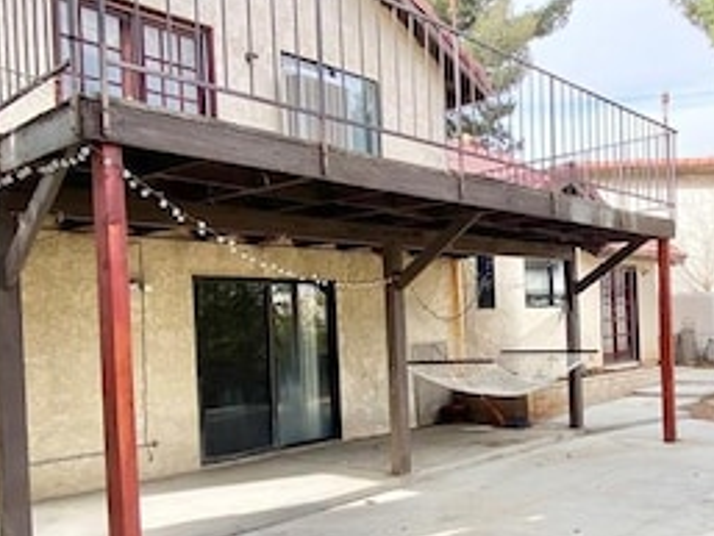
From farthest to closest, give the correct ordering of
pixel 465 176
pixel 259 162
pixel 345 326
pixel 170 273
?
pixel 345 326 → pixel 170 273 → pixel 465 176 → pixel 259 162

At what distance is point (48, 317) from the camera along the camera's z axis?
721 centimetres

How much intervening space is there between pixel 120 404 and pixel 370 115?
6038 mm

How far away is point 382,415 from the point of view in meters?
9.74

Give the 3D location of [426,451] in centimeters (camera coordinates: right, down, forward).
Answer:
(75, 193, 830)

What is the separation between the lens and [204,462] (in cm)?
810

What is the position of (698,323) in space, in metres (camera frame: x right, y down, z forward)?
(7.39, 1.19, 16.18)

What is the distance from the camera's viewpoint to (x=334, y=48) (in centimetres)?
935

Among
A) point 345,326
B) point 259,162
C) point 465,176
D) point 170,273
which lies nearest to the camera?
point 259,162

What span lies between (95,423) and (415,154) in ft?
15.5

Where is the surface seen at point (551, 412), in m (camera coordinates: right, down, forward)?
(2.62, 1.96, 10.40)

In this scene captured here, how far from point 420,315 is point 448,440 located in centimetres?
178

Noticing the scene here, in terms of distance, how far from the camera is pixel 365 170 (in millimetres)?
5262

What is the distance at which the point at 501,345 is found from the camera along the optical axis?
1155 centimetres

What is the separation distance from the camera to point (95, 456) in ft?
23.8

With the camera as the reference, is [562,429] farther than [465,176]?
Yes

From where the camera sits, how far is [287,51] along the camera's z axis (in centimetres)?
881

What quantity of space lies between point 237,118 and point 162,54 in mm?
911

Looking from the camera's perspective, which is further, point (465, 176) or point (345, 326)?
point (345, 326)

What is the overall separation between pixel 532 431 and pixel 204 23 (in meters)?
5.46

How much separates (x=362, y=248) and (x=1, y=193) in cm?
491

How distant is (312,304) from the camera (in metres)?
9.22
